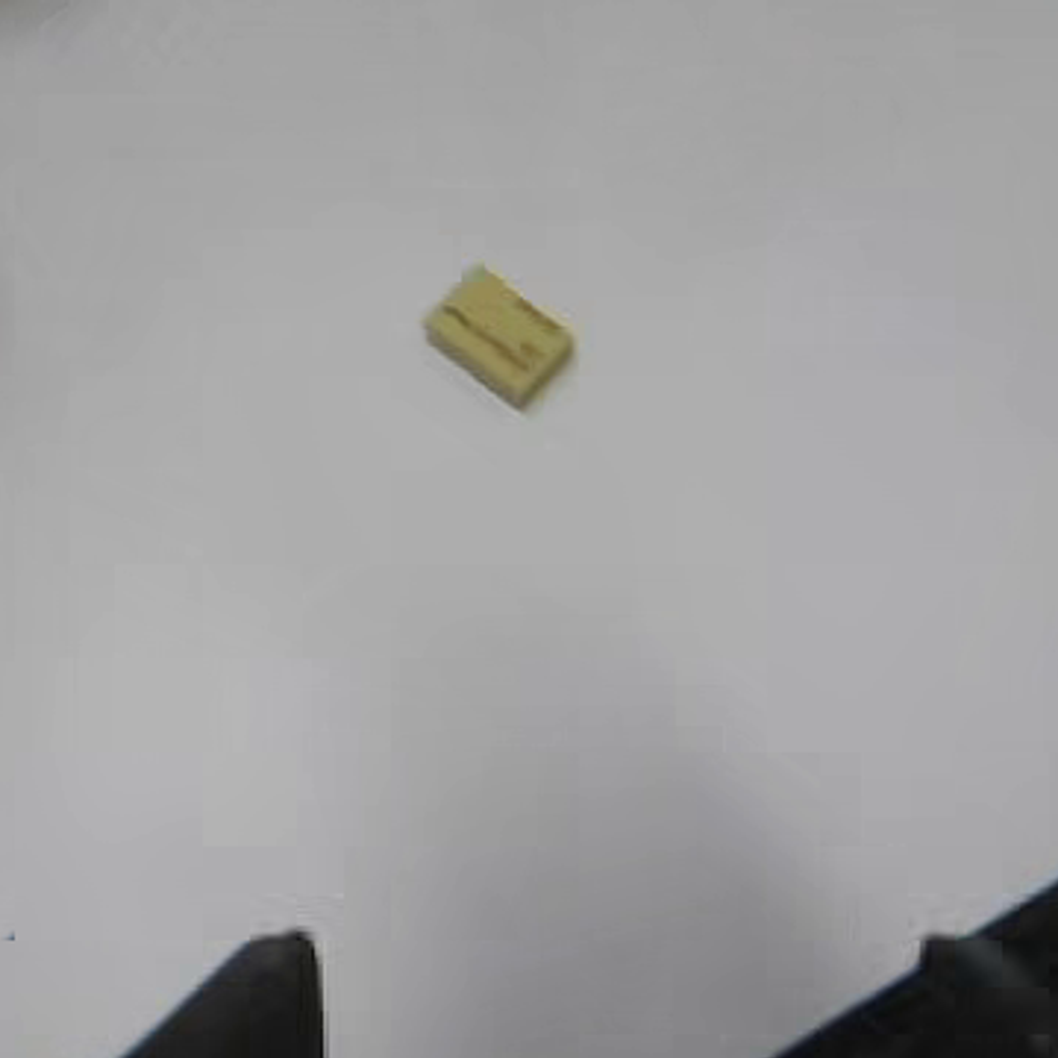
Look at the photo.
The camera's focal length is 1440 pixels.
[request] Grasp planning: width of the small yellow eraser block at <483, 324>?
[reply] About 1.2 in.
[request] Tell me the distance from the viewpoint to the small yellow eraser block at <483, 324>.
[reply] About 13.7 in.
